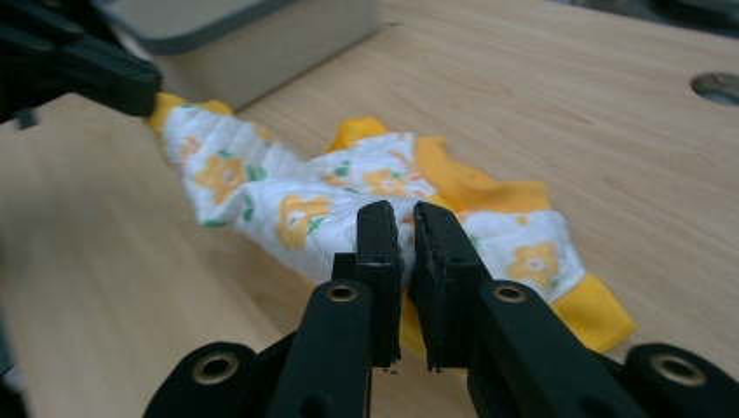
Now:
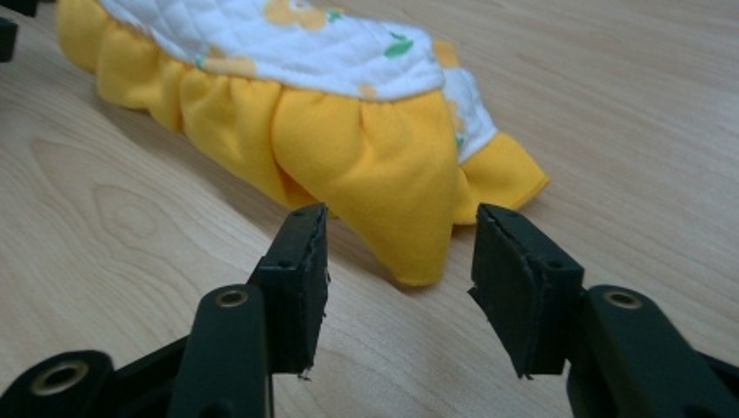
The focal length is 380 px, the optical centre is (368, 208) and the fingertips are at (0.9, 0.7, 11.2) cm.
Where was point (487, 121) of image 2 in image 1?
[576, 262]
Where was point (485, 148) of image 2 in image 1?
[574, 289]
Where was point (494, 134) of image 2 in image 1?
[582, 276]
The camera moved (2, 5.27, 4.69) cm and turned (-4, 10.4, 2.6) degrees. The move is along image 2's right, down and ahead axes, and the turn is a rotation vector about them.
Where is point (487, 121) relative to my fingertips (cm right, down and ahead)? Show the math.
Same point in image 1: (576, 262)
Lens distortion: small
With the camera's turn undone = (576, 262) rotated by (4, -10.4, -2.6) degrees = (494, 225)
Disparity in y = 225 - 121 = 104 px
Pixels from centre = 225 - 208 = 17 px
Depth = (focal length * move down - pixels from centre * move ahead) / disparity = (380 * 5.27 - 17 * 4.69) / 104 = (2002.6 - 79.73) / 104 = 1922.87 / 104 = 18.5 cm
Right of the camera = (x - centre x) * depth / focal length = (487 - 368) * 18.5 / 380 = 5.8 cm
Down from the camera = (y - centre y) * depth / focal length = (121 - 208) * 18.5 / 380 = -4.2 cm
Offset = (right, down, depth) - fingertips = (5.8, -4.2, 18.5) - (0.9, 0.7, 11.2) = (4.9, -4.9, 7.3) cm
Would closing now pinch that exact spot? no
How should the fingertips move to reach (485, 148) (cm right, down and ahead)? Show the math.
Same point in image 1: (574, 289)
Lens distortion: small
With the camera's turn undone = (574, 289) rotated by (4, -10.4, -2.6) degrees = (493, 249)
Disparity in y = 249 - 148 = 101 px
Pixels from centre = 249 - 208 = 41 px
Depth = (focal length * move down - pixels from centre * move ahead) / disparity = (380 * 5.27 - 41 * 4.69) / 101 = (2002.6 - 192.29) / 101 = 1810.31 / 101 = 17.9 cm
Right of the camera = (x - centre x) * depth / focal length = (485 - 368) * 17.9 / 380 = 5.5 cm
Down from the camera = (y - centre y) * depth / focal length = (148 - 208) * 17.9 / 380 = -2.8 cm
Offset = (right, down, depth) - fingertips = (5.5, -2.8, 17.9) - (0.9, 0.7, 11.2) = (4.6, -3.5, 6.7) cm
Would closing now pinch that exact spot? no
